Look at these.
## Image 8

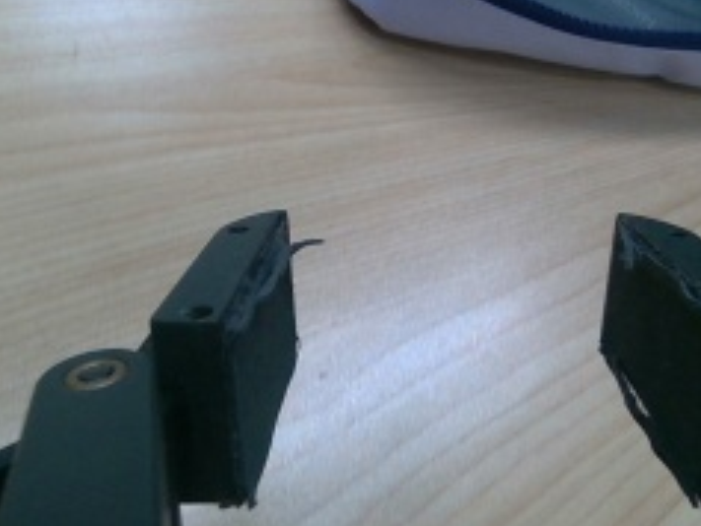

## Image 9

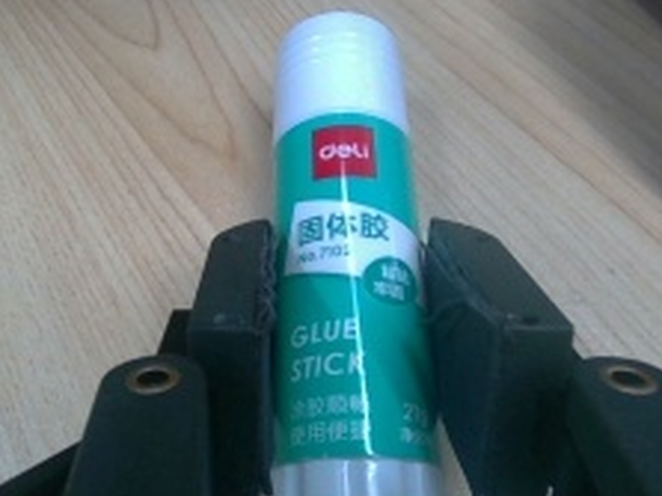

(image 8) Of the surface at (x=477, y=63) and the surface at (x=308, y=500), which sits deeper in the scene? the surface at (x=477, y=63)
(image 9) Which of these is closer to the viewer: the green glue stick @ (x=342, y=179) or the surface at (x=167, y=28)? the green glue stick @ (x=342, y=179)
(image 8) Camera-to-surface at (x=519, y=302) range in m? 0.191 meters
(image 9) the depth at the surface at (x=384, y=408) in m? 0.081 meters
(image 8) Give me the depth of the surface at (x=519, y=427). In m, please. 0.168 meters
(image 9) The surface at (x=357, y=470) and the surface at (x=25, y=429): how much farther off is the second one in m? 0.030 meters
